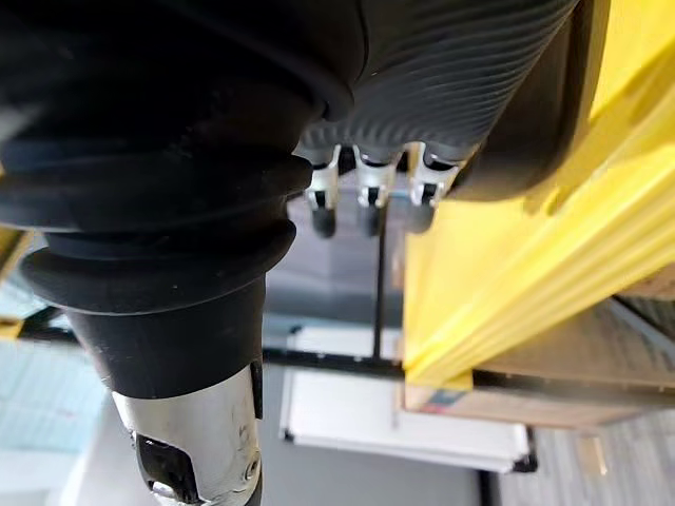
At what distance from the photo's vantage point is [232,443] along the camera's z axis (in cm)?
8.5

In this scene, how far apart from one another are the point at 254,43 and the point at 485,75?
0.05 metres

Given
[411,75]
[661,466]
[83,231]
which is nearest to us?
[83,231]

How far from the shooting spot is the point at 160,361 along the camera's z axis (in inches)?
2.71

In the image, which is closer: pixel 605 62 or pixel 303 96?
pixel 303 96

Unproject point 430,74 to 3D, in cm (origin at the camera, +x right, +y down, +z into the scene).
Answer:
(2.3, -4.5, 7.3)

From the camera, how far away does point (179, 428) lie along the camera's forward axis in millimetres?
76

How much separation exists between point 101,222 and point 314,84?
0.04 metres

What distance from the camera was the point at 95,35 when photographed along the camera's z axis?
0.131 ft

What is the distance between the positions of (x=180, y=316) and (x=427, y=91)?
7.7cm

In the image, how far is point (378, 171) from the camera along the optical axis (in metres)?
0.14

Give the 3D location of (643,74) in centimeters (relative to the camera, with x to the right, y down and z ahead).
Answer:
(10.3, -6.4, 10.1)

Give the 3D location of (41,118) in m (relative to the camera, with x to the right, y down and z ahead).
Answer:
(-0.040, -0.021, 0.044)

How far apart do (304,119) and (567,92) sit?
13.4 cm

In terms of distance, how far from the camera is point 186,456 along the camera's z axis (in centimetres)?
7.9

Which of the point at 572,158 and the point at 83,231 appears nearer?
the point at 83,231

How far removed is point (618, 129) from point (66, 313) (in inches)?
6.79

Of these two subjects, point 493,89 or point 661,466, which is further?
point 661,466

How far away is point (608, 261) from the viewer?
16.3 centimetres

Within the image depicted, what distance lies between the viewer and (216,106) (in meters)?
0.05

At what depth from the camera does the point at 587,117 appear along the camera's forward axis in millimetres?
128

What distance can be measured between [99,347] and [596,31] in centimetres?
19.1

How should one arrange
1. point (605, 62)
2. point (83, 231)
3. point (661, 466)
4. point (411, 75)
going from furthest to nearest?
point (661, 466), point (605, 62), point (411, 75), point (83, 231)
